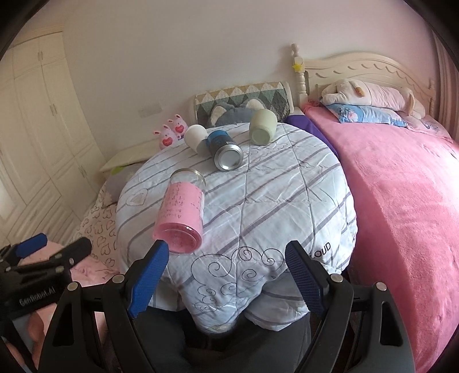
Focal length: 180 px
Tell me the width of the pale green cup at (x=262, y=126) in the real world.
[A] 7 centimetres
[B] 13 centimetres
A

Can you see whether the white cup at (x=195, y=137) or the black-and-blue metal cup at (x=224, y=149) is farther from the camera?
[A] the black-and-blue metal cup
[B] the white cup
B

